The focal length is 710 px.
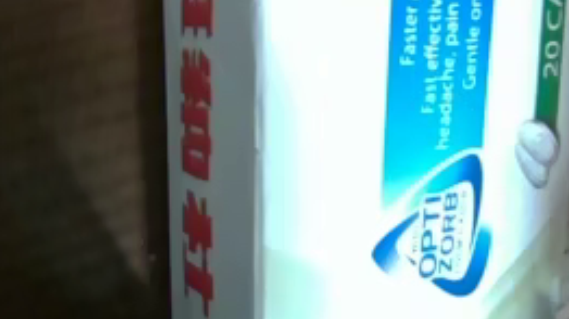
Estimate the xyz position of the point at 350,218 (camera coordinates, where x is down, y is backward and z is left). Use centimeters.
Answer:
(0.6, -8.1, -0.7)

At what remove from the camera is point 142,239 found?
9.2cm

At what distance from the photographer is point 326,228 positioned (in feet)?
0.261

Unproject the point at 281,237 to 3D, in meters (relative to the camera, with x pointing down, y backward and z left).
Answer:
(0.008, -0.077, 0.001)

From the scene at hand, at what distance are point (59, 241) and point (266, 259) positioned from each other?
0.090 ft

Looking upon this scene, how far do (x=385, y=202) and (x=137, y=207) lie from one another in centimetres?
3.1

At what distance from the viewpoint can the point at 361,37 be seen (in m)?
0.078

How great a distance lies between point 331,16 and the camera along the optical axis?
0.075m

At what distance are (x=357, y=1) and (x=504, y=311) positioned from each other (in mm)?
47

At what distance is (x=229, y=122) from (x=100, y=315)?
0.033m

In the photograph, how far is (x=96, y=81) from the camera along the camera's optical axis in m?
0.085

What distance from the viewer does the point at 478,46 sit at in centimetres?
8.7

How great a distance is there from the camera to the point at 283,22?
0.072m

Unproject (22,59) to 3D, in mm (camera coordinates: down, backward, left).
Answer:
(-12, -79, 31)

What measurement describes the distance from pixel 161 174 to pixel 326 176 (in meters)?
0.025

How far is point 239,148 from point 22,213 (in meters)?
0.028

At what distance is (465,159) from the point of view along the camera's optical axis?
0.292ft

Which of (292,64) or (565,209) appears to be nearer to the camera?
(292,64)

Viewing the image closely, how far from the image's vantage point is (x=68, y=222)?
8.6cm
